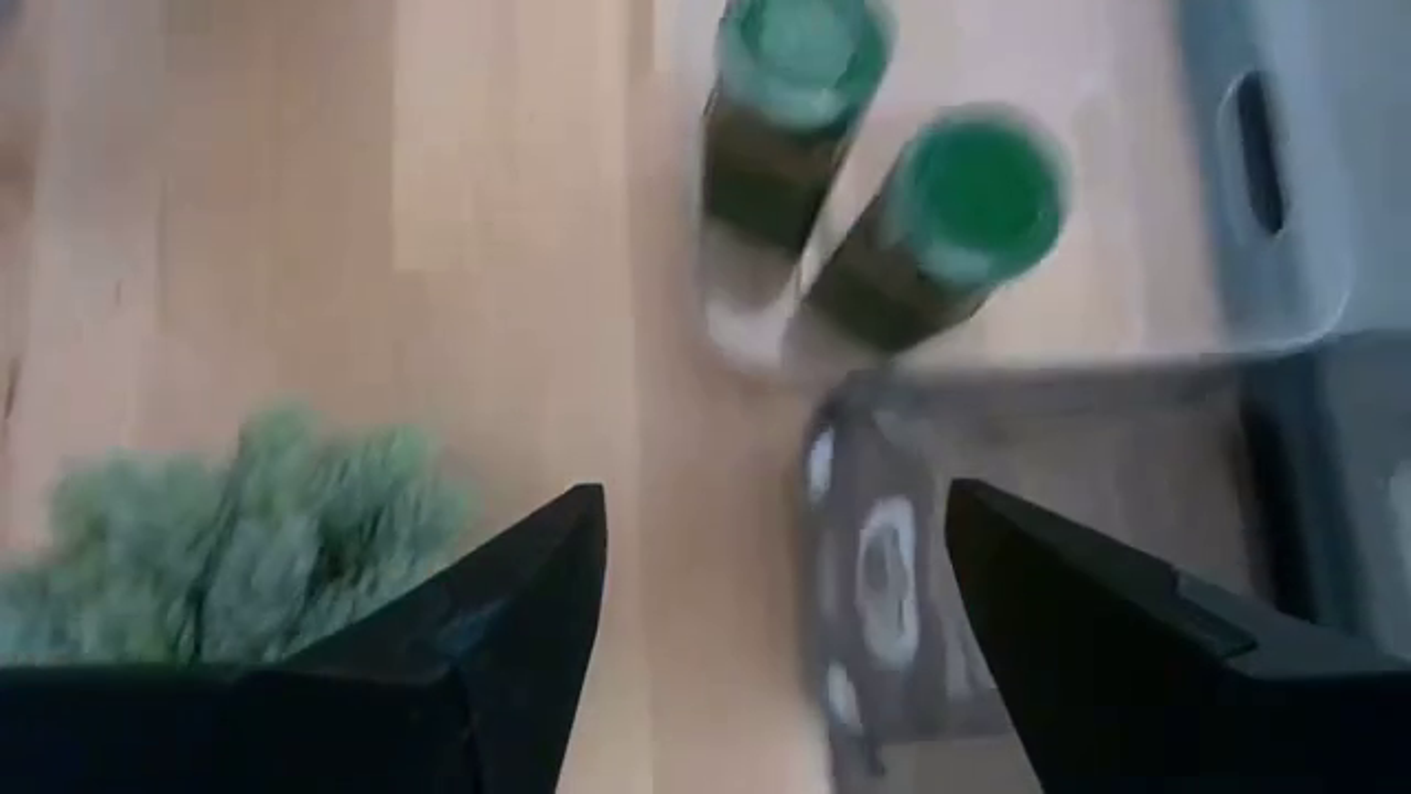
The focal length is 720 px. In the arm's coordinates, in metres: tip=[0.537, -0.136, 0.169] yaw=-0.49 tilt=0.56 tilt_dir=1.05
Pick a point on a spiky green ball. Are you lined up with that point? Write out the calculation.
Spiky green ball: pixel (212, 563)
Spot straight below the gripper: (726, 537)
Gap right in the image ~ -0.114 m
Gap up in the image ~ -0.007 m
Image right, in the arm's axes = (cos(yaw), sin(yaw)) = (cos(-0.49), sin(-0.49)) = (0.882, -0.471)
Image up, in the arm's axes = (-sin(yaw), cos(yaw)) = (0.471, 0.882)
Move = gap right * image right + gap up * image up = -0.114 * (0.882, -0.471) + (-0.007) * (0.471, 0.882) = (-0.104, 0.048) m
Target = tip + move = (0.537, -0.136) + (-0.104, 0.048) = (0.433, -0.088) m
Length of the move = sqrt((-0.104)**2 + 0.048**2) = 0.115 m
Lined up (within 0.02 m)? 0.115 >= 0.02, so no
